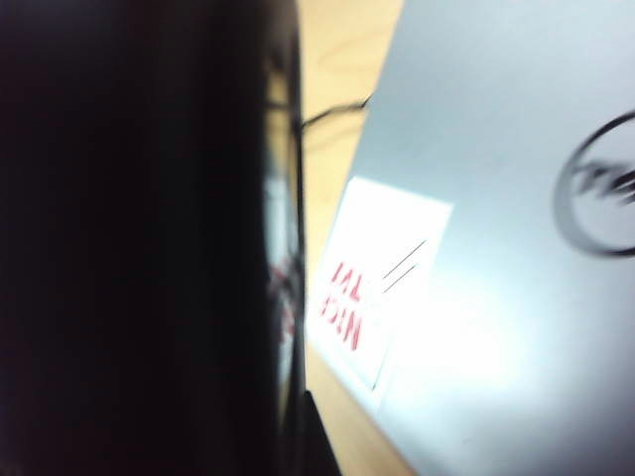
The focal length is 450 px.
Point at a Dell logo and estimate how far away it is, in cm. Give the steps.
Pixel: (593, 203)
Opposite edges: (594, 132), (594, 254)
Apparent size = 254 − 132 = 122 px
Actual size ≈ 3.6 cm
Depth = focal length × actual size / apparent size = 450 × 3.6 / 122 = 13.3 cm
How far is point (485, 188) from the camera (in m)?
0.165
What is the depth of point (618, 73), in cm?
12.8
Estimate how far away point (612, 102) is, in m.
0.128
